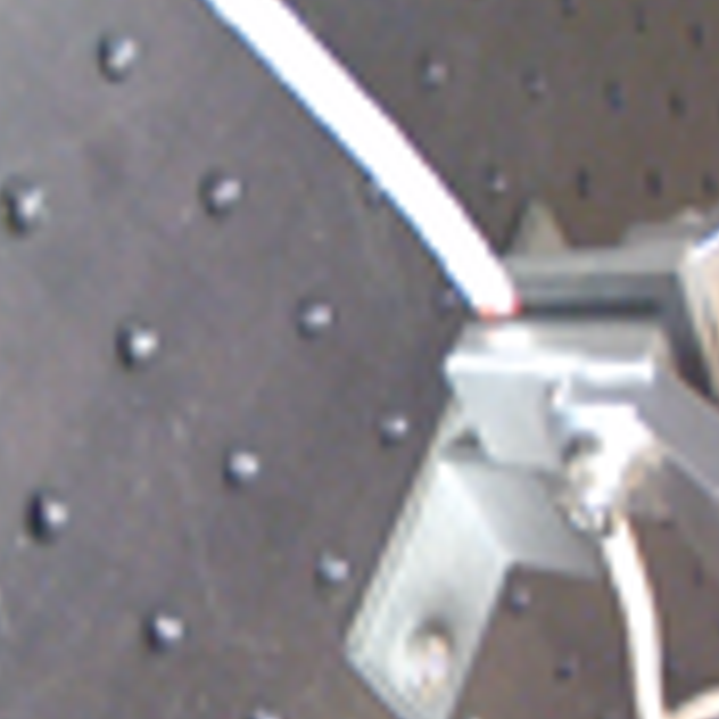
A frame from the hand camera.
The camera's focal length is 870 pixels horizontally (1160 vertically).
I need to know which is nearer the camera, the point at x=103, y=475 or the point at x=285, y=177.
Answer: point at x=103, y=475
Please report the distance between the lens and the point at x=582, y=681. In millimetres, please. A rough figure will do. Number only.
Answer: 202
Report the depth value at the point at x=607, y=161. In millimetres, please. A rough figure will do. Number only.
Answer: 208
Of the point at x=524, y=202 and the point at x=152, y=95, which one is farther from the camera?
Answer: point at x=524, y=202
